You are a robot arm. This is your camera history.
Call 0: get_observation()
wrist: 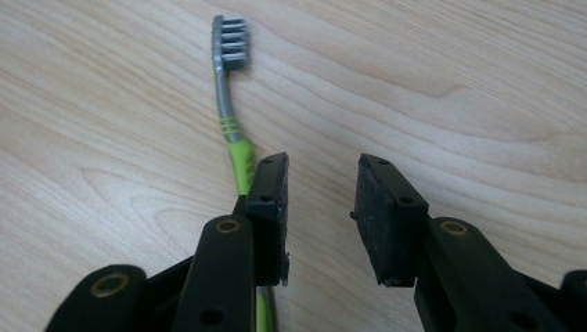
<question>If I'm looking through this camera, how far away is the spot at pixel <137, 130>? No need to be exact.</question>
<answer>156 mm, roughly.</answer>
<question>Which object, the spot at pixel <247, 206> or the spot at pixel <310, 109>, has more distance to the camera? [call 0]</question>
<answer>The spot at pixel <310, 109> is further away.</answer>
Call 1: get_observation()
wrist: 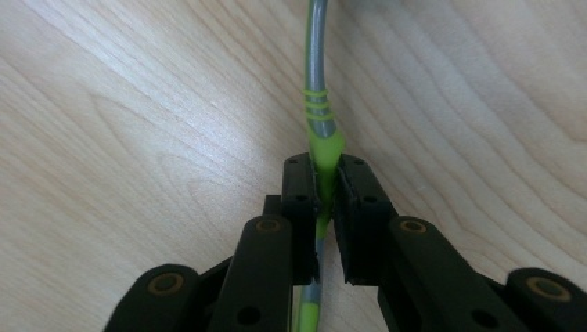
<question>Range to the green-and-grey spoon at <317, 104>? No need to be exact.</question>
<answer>About 84 mm.</answer>
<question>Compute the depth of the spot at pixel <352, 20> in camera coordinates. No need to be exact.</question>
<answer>Roughly 104 mm.</answer>
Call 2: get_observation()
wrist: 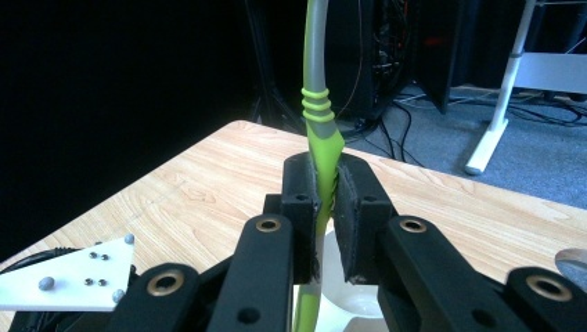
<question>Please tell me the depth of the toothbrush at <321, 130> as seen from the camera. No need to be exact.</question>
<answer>Estimated at 94 mm.</answer>
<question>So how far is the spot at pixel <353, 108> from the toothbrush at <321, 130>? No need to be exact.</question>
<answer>Around 1583 mm.</answer>
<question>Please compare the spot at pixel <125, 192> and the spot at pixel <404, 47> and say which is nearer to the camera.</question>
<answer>Closer: the spot at pixel <125, 192></answer>
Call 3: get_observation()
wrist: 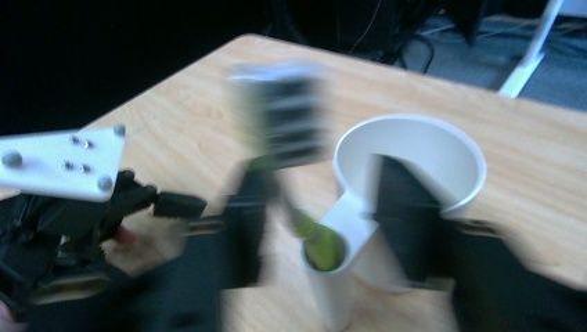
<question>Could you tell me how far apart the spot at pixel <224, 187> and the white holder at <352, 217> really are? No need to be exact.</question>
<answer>Close to 189 mm.</answer>
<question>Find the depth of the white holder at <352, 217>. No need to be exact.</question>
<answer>Estimated at 137 mm.</answer>
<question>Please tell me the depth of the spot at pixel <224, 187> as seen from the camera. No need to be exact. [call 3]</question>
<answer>The spot at pixel <224, 187> sits about 301 mm away.</answer>
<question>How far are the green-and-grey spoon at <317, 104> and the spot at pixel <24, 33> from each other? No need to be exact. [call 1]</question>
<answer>~103 mm</answer>
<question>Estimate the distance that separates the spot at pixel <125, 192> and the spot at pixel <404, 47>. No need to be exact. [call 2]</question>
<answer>Best guess: 1770 mm.</answer>
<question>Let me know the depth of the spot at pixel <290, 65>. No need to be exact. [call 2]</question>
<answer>Close to 1546 mm.</answer>
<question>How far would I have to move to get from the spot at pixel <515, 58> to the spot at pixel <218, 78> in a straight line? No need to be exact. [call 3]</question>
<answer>It comes to 1572 mm.</answer>
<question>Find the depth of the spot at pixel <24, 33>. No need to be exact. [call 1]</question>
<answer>Looks like 101 mm.</answer>
